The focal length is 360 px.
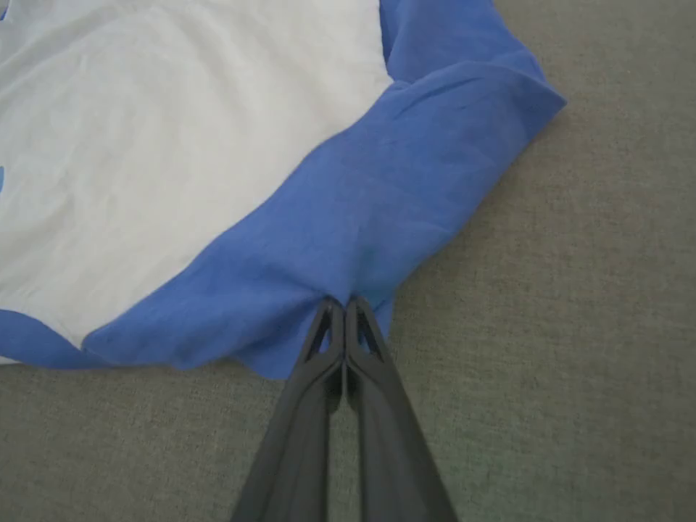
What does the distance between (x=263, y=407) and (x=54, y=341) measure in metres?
0.10

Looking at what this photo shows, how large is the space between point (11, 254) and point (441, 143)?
21.4 centimetres

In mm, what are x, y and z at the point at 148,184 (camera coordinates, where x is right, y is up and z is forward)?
(-106, 41, 188)

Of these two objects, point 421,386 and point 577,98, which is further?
point 577,98

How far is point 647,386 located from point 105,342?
207 mm

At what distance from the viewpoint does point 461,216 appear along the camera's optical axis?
0.461 feet

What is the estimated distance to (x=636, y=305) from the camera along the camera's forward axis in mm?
146

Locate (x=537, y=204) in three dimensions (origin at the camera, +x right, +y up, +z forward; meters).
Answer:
(0.088, 0.026, 0.168)

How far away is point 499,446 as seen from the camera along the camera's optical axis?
0.13 m

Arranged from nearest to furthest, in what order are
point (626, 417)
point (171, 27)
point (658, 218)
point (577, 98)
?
point (626, 417)
point (658, 218)
point (577, 98)
point (171, 27)

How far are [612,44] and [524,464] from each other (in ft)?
0.85

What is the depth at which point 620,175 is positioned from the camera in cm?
17.4

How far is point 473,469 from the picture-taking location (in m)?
0.13

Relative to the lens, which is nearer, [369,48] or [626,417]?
[626,417]

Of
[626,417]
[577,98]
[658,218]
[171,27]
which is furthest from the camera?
[171,27]

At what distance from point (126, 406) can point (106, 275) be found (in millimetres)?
59

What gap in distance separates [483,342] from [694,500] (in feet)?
0.29

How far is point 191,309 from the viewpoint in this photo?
12.3 cm

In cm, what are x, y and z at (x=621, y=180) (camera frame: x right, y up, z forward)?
(13.3, 3.9, 17.2)

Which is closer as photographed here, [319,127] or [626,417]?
[626,417]

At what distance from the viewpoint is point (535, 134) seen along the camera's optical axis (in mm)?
179

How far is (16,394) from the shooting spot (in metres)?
0.15

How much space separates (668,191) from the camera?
169mm
